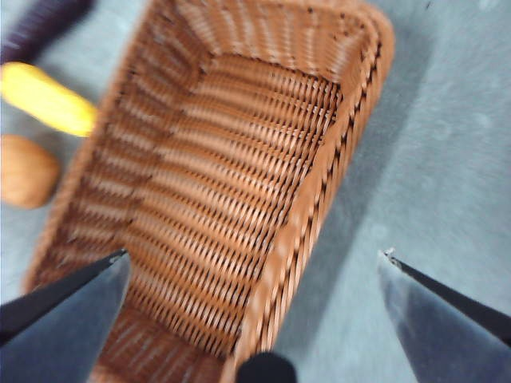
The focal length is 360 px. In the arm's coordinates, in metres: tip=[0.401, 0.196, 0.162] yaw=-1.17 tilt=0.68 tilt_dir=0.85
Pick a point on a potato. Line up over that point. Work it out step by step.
Potato: pixel (24, 169)
Spot straight below the gripper: (300, 264)
Error right in the image ≈ -0.249 m
Error up in the image ≈ 0.081 m
Image right, in the arm's axes = (cos(yaw), sin(yaw)) = (cos(-1.17), sin(-1.17)) = (0.390, -0.921)
Image up, in the arm's axes = (-sin(yaw), cos(yaw)) = (0.921, 0.390)
Move = error right · image right + error up · image up = -0.249 · (0.390, -0.921) + 0.081 · (0.921, 0.390) = (-0.023, 0.261) m
New position = tip + move = (0.401, 0.196) + (-0.023, 0.261) = (0.378, 0.457) m
Distance to move = √((-0.023)² + 0.261²) = 0.262 m
Lined up to begin with (within 0.02 m)? 0.262 ≥ 0.02, so no
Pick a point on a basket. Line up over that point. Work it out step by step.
Basket: pixel (240, 176)
Spot straight below the gripper: (300, 264)
Error right in the image ≈ -0.060 m
Error up in the image ≈ 0.069 m
Image right, in the arm's axes = (cos(yaw), sin(yaw)) = (cos(-1.17), sin(-1.17)) = (0.390, -0.921)
Image up, in the arm's axes = (-sin(yaw), cos(yaw)) = (0.921, 0.390)
Move = error right · image right + error up · image up = -0.060 · (0.390, -0.921) + 0.069 · (0.921, 0.390) = (0.040, 0.082) m
New position = tip + move = (0.401, 0.196) + (0.040, 0.082) = (0.441, 0.278) m
Distance to move = √(0.040² + 0.082²) = 0.091 m
Lined up to begin with (within 0.02 m)? 0.091 ≥ 0.02, so no
